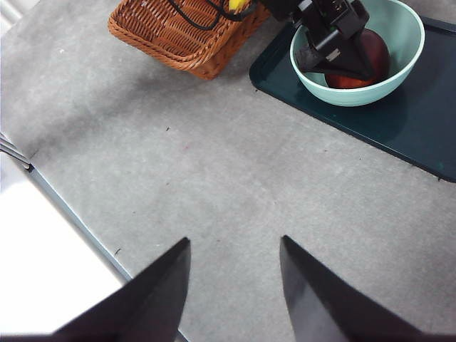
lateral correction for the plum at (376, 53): right
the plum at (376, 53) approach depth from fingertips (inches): 8
